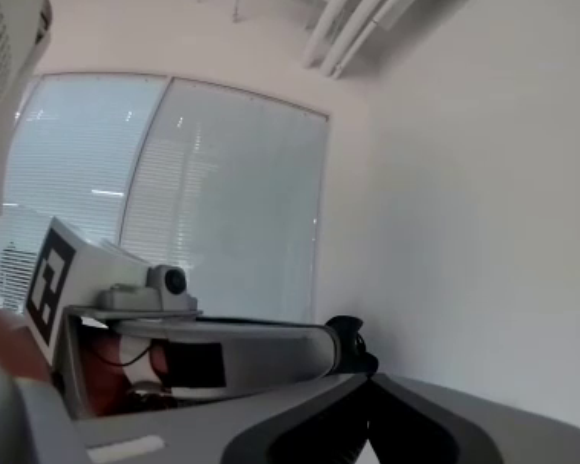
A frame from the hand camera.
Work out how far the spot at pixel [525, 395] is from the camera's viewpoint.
The spot at pixel [525, 395] sits about 31.8 cm away.
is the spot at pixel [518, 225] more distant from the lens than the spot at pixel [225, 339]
yes
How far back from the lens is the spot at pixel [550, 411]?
Roughly 23.3 cm.
